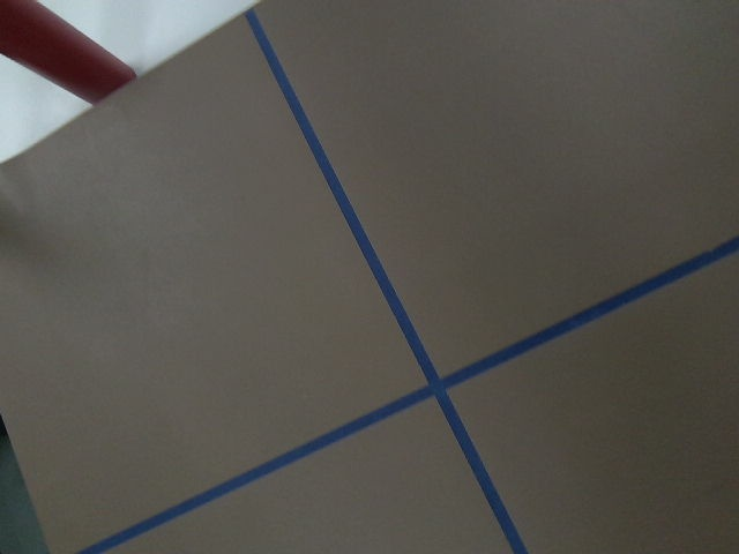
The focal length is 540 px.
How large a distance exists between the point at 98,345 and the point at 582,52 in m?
0.470

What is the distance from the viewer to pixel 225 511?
0.436 meters

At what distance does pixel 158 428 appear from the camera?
1.483ft

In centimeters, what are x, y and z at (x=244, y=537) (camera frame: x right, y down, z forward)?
(-10.1, 20.7, 43.2)

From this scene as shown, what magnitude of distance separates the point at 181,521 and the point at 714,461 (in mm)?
411

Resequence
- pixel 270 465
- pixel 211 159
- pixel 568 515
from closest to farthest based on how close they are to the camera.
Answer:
pixel 568 515
pixel 270 465
pixel 211 159

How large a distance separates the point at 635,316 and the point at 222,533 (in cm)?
36.6

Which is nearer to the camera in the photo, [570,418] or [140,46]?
[570,418]

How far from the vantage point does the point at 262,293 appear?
0.448 metres

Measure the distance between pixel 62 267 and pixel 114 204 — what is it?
0.241 ft

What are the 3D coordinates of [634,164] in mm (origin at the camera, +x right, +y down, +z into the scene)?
(201, -88, 409)

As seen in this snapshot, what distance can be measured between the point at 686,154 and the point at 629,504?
10.36 inches

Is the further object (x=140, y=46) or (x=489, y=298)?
(x=140, y=46)

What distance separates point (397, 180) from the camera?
0.438 metres

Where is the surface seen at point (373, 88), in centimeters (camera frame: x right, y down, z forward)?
(0.3, -16.0, 44.9)

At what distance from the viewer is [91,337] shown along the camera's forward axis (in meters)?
0.470

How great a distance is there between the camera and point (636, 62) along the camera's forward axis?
1.361ft

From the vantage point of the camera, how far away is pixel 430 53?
443 millimetres

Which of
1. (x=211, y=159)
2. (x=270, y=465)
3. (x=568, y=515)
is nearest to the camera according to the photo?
(x=568, y=515)

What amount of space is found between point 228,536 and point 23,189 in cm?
36.2

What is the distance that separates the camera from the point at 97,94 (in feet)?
1.590

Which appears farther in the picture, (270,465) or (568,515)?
(270,465)

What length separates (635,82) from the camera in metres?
0.414
